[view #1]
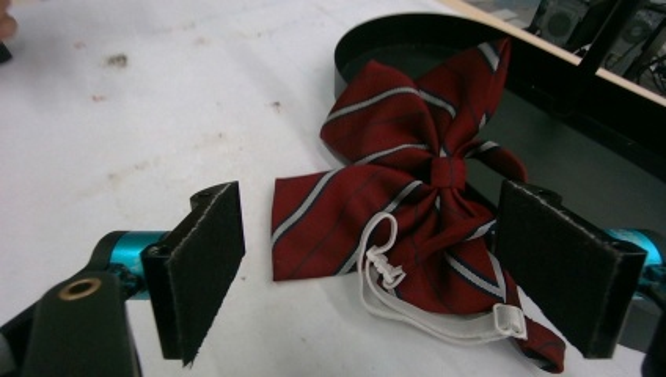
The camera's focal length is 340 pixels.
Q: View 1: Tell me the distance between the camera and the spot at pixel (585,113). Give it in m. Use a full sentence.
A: The range from the camera to the spot at pixel (585,113) is 0.248 m.
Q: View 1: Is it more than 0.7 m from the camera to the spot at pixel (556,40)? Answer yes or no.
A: yes
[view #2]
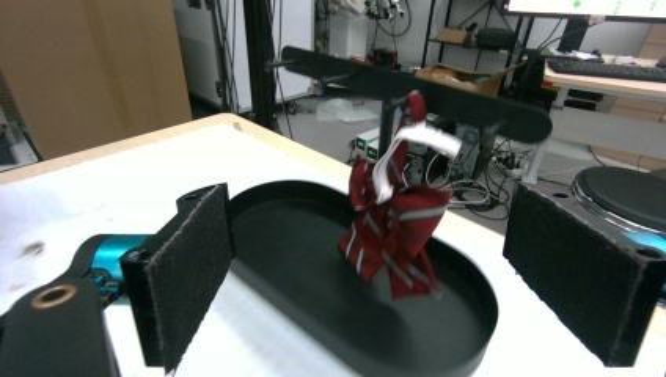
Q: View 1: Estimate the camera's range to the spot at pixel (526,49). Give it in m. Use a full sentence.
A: From where the picture was taken, the spot at pixel (526,49) is about 0.265 m away.
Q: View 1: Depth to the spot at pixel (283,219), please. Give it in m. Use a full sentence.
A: The spot at pixel (283,219) appears at a camera distance of 0.180 m.
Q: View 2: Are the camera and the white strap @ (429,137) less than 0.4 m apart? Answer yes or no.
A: yes
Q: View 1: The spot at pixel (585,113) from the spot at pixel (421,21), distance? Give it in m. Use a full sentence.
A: From the spot at pixel (585,113) to the spot at pixel (421,21) it is 0.149 m.
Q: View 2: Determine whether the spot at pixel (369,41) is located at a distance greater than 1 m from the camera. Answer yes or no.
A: yes
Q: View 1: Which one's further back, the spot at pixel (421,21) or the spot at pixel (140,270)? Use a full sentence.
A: Seen from the camera, of the spot at pixel (421,21) and the spot at pixel (140,270) the further one is the spot at pixel (421,21).
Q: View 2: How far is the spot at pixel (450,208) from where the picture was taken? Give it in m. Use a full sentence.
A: The spot at pixel (450,208) is at a depth of 1.563 m.
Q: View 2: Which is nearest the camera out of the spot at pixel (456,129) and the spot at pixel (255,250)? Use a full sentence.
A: Of the spot at pixel (456,129) and the spot at pixel (255,250), the camera is closer to the spot at pixel (255,250).
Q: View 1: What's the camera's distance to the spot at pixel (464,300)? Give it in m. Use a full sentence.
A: Seen from the camera, the spot at pixel (464,300) lies at a depth of 0.147 m.
